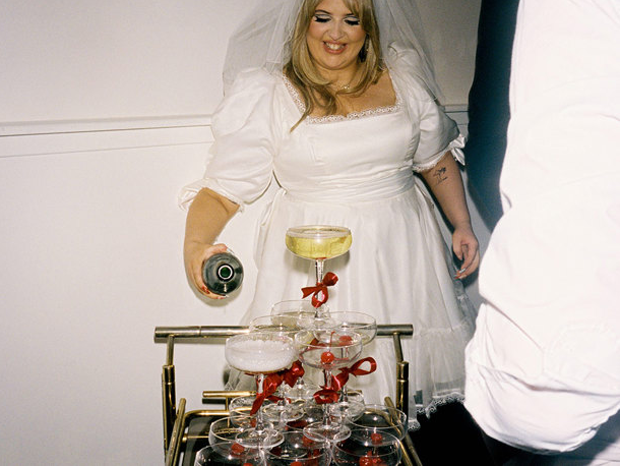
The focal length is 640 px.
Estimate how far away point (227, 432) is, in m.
1.08
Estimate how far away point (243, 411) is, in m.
1.13
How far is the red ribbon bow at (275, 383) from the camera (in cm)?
108.7
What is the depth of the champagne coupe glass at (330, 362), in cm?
108.2
